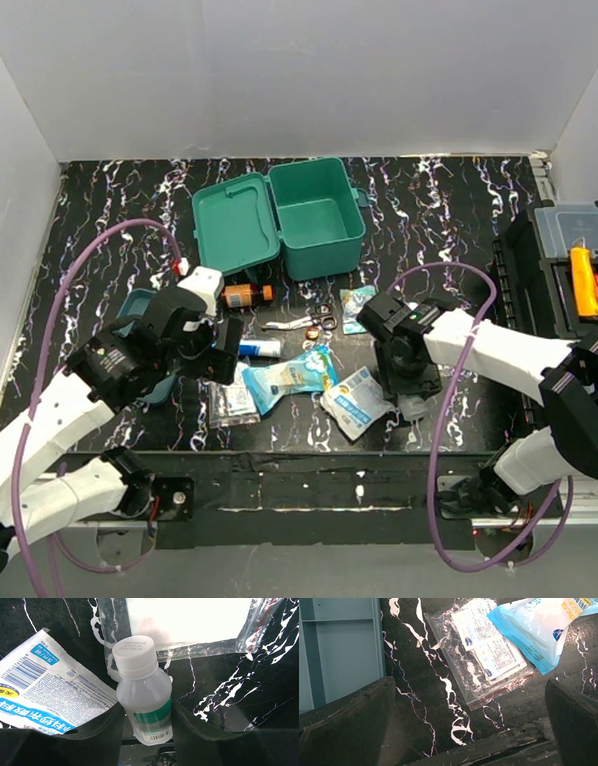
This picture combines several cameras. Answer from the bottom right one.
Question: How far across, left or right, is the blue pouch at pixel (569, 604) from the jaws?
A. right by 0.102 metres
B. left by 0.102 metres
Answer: A. right by 0.102 metres

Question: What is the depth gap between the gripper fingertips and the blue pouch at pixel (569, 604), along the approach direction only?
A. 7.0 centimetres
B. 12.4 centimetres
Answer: B. 12.4 centimetres

